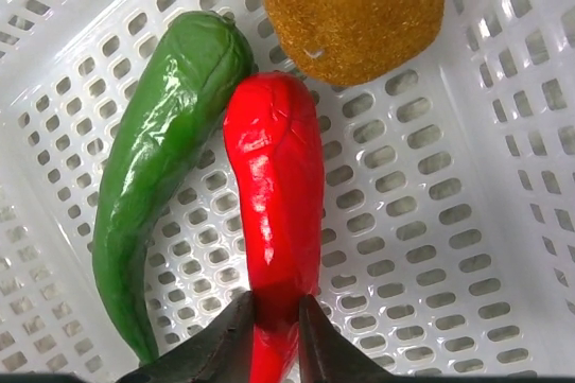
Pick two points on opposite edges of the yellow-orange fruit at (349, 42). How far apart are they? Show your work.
True size ≈ 3.6 cm
Endpoints: (280, 42), (431, 42)
Size in pixels = 431 - 280 = 151 px
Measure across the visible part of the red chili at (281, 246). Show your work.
True size ≈ 10.2 cm
Endpoints: (266, 73), (292, 361)
Size in pixels = sqrt((292 - 266)^2 + (361 - 73)^2) = 289 px
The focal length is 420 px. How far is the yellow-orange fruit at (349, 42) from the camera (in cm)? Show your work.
Distance from the camera = focal length * true size / size in pixels = 420 * 3.6 / 151 = 10.0 cm
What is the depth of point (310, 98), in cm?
12.5
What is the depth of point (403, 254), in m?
0.15
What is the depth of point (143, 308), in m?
0.19
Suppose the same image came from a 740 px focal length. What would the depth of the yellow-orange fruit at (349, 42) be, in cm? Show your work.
Distance from the camera = focal length * true size / size in pixels = 740 * 3.6 / 151 = 17.6 cm
